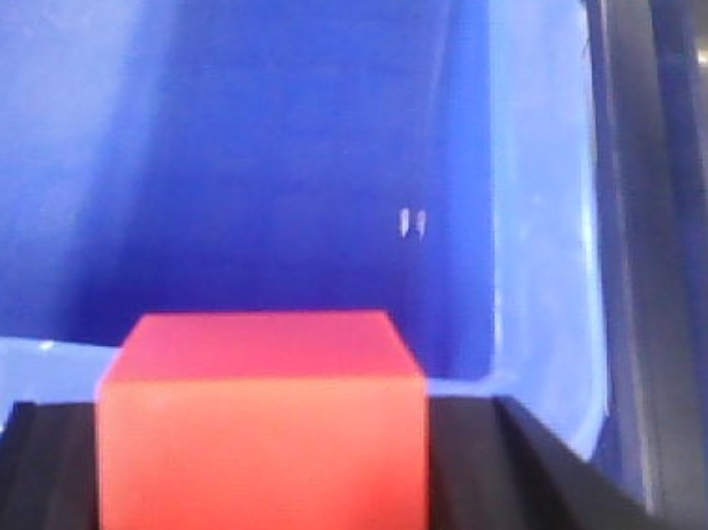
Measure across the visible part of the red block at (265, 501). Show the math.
Actual span ≈ 3.3 cm
Opposite edges: (98, 501), (427, 501)
Span in pixels = 427 − 98 = 329 px
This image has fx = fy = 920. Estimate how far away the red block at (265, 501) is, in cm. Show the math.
Distance from the camera = focal length × actual span ÷ span in pixels = 920 × 3.3 ÷ 329 = 9.2 cm
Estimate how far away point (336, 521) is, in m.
0.093
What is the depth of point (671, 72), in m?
0.379
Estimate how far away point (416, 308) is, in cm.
33.8
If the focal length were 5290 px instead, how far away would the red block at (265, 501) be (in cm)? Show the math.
Distance from the camera = focal length × actual span ÷ span in pixels = 5290 × 3.3 ÷ 329 = 53.1 cm
